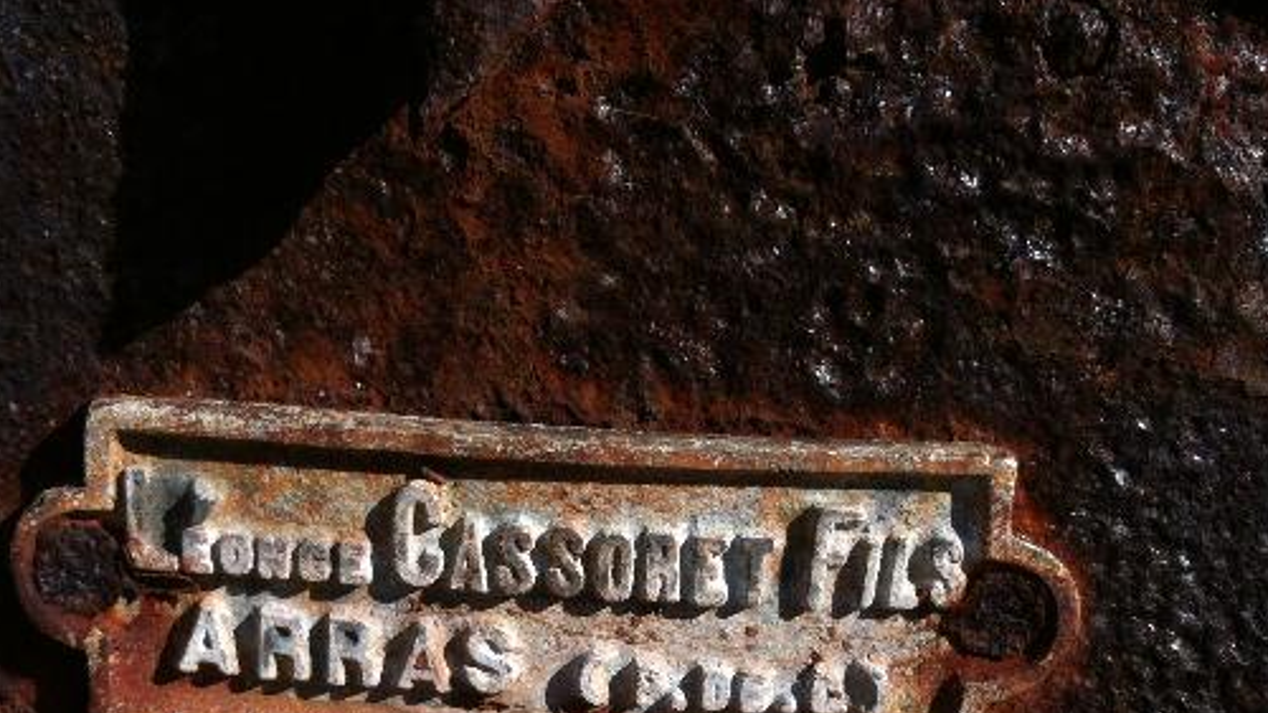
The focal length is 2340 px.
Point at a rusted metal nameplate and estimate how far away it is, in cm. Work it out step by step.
Pixel: (541, 589)
Endpoints: (16, 559), (1073, 612)
Size in pixels = √((1073 - 16)² + (612 - 559)²) = 1058 px
Physical size ≈ 11.5 cm
Distance = focal length · physical size / size in pixels = 2340 · 11.5 / 1058 = 25.4 cm
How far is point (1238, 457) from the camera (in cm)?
25.4
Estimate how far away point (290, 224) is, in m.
0.250
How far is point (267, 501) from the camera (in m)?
0.253
